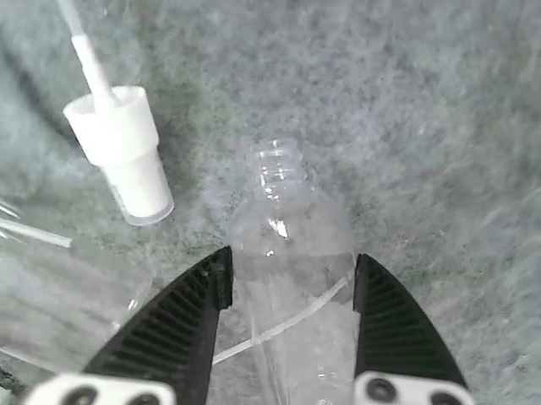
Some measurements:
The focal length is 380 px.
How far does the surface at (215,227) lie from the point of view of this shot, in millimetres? 146 millimetres
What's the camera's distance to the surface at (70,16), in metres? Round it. 0.12 metres
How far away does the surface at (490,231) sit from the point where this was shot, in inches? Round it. 6 inches
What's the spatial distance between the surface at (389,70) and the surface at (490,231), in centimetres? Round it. 8 centimetres
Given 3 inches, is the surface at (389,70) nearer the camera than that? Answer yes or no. no
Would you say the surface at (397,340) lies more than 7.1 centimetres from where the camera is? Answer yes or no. yes
